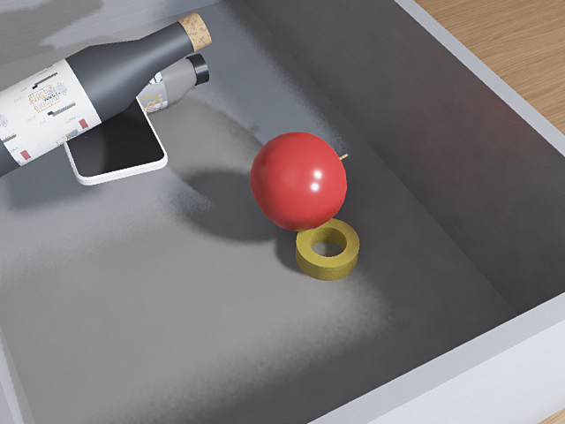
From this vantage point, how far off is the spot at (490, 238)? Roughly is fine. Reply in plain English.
It's 62 cm away.
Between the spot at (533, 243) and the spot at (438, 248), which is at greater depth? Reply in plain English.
The spot at (438, 248) lies farther out.
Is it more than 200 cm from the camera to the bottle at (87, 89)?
No.
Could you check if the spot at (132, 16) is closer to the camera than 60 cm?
No.
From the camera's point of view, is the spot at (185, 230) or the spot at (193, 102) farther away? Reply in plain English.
The spot at (193, 102).
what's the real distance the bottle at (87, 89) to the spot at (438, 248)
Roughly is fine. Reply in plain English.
Straight line: 32 cm.
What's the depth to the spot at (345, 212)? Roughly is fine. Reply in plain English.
About 69 cm.
